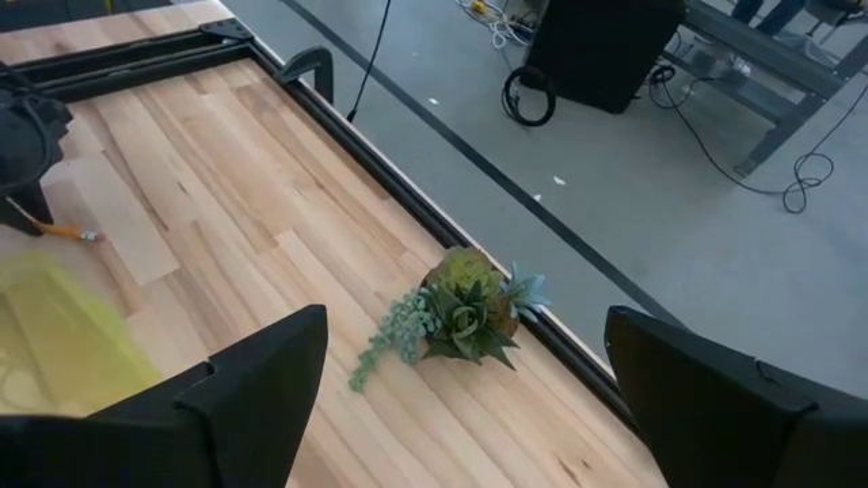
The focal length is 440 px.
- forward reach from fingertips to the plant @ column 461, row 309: 240 mm.
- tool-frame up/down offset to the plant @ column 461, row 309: Down 127 mm.
